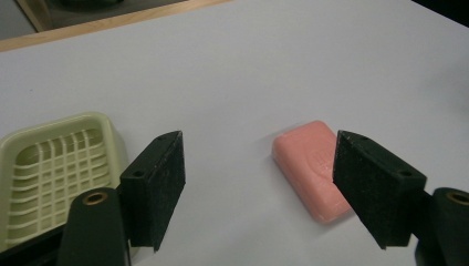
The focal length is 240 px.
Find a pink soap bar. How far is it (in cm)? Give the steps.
Pixel: (303, 150)
Opposite edges: (293, 129), (346, 211)
Size in the image = sqrt((346 - 293)**2 + (211 - 129)**2) = 98 px
Real size ~ 7.5 cm
Distance = focal length * real size / size in the image = 240 * 7.5 / 98 = 18.4 cm
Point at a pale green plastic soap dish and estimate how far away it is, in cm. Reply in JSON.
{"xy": [64, 157], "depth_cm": 19.6}
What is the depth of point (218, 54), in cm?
31.1
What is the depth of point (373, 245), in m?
0.18
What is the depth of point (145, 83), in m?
0.27
